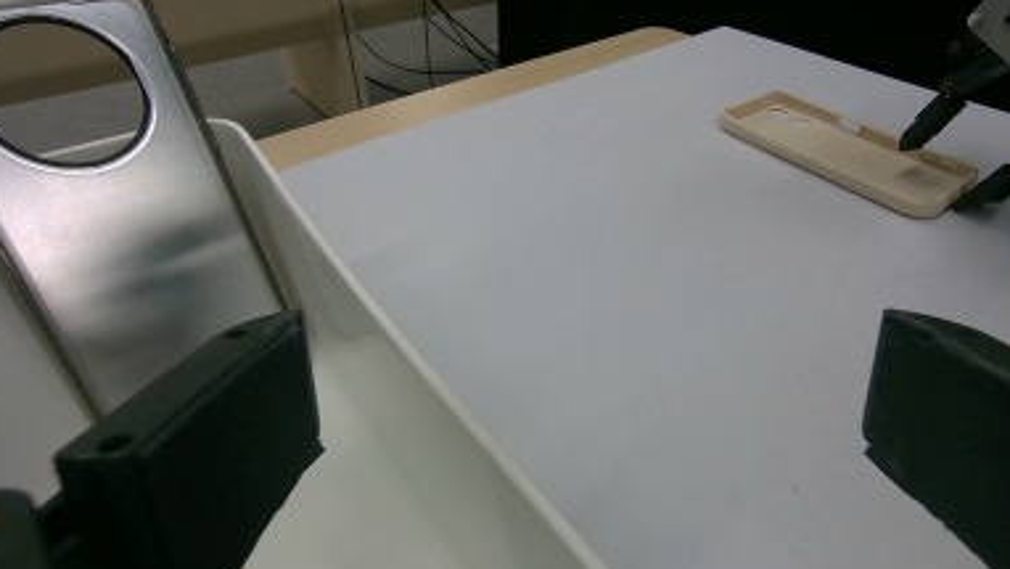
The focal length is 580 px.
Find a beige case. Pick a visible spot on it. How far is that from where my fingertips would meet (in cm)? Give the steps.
Where the fingertips would meet: at (593, 327), depth ≈ 11.4 cm
Beige case: at (913, 181), depth ≈ 38.9 cm
Ahead = object depth - fingertip depth = 38.9 - 11.4 = 27.5 cm
Right of the fingertips ≈ 24.2 cm
Down from the fingertips ≈ -8.1 cm
Distance = sqrt(ahead^2 + right^2 + down^2) = sqrt(27.5^2 + 24.2^2 + (-8.1)^2) = 37.5 cm
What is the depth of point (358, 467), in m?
0.226
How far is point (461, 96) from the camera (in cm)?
53.2
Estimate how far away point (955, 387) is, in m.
0.073
